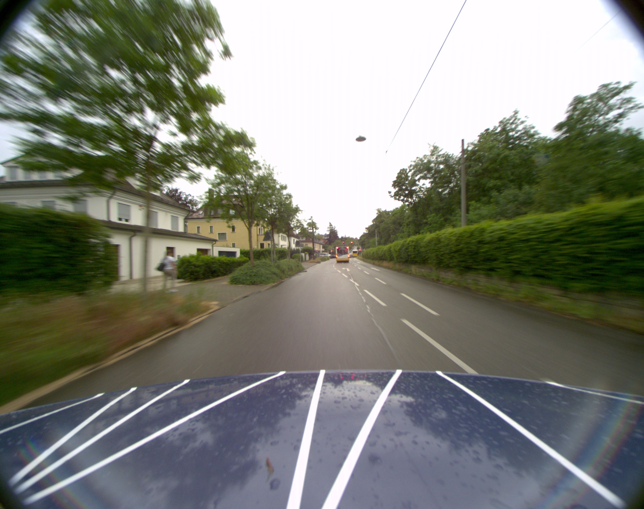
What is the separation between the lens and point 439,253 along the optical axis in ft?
40.7

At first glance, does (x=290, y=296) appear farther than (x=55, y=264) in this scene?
Yes

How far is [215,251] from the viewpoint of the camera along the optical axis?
25.6 meters

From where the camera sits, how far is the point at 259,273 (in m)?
12.7

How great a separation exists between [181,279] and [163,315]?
8883 millimetres

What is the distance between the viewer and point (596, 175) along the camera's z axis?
12624mm

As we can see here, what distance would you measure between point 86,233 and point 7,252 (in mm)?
2120

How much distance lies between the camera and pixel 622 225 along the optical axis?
4554mm

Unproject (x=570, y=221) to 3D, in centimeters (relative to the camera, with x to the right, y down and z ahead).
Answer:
(621, -89, 567)

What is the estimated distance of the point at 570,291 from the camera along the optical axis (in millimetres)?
5859

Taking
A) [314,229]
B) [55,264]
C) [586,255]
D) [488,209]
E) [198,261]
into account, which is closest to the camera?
[586,255]

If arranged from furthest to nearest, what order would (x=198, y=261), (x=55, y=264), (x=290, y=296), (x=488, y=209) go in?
(x=488, y=209) → (x=198, y=261) → (x=290, y=296) → (x=55, y=264)

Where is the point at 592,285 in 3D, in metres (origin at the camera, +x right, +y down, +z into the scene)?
(6.54, 0.70, 5.50)

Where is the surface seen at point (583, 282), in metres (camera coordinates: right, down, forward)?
(6.28, 0.61, 5.46)

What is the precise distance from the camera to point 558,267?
19.9 ft

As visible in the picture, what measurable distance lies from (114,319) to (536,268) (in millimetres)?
10818

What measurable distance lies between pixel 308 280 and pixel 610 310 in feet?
40.4

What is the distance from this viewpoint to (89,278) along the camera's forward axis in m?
6.91

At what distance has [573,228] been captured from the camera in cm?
546

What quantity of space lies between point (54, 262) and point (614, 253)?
1324 cm

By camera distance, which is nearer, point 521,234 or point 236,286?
point 521,234

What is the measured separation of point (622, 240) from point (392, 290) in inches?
259

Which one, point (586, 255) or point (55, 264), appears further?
point (55, 264)
